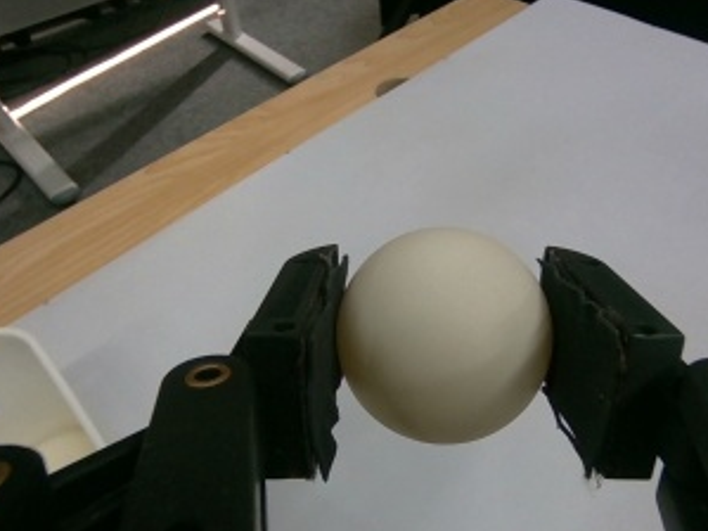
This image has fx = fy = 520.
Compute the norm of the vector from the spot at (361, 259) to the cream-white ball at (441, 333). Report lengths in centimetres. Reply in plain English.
In the real scene, the spot at (361, 259) and the cream-white ball at (441, 333) are separated by 25.8 cm, point to point.

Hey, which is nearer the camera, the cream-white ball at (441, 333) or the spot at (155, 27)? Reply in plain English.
In the depth comparison of the cream-white ball at (441, 333) and the spot at (155, 27), the closer one is the cream-white ball at (441, 333).

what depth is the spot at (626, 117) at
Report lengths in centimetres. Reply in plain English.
The spot at (626, 117) lies at roughly 42.8 cm from the camera.

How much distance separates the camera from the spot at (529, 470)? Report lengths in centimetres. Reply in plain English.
Along the camera's viewing axis, the spot at (529, 470) is 24.9 cm out.

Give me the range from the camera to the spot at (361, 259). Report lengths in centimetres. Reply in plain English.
The camera depth at the spot at (361, 259) is 34.4 cm.

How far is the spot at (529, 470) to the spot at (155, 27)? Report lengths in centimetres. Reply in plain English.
Measured in 3D, the distance from the spot at (529, 470) to the spot at (155, 27) is 205.5 cm.

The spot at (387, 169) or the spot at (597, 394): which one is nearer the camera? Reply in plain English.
When the spot at (387, 169) and the spot at (597, 394) are compared by distance to the camera, the closer is the spot at (597, 394).

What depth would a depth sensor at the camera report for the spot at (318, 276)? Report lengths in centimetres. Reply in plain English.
The picture puts the spot at (318, 276) at a depth of 9.6 cm.

